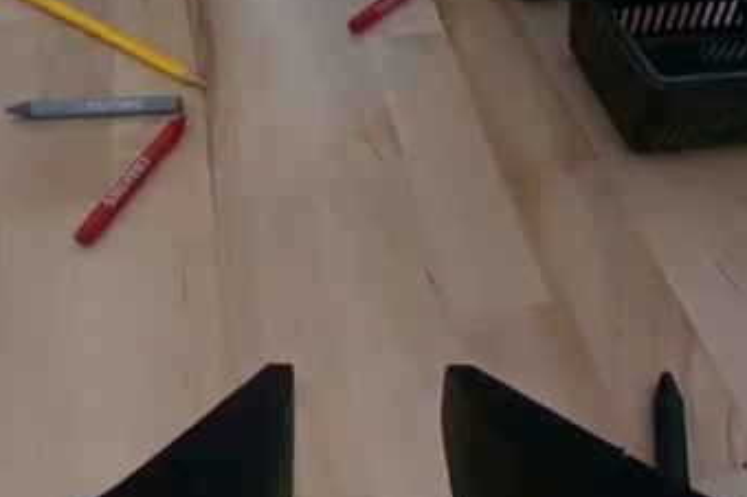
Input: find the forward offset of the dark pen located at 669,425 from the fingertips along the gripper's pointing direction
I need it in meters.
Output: 0.122m
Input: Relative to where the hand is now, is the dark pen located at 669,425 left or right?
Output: right
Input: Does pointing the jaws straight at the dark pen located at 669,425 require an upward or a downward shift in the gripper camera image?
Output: down
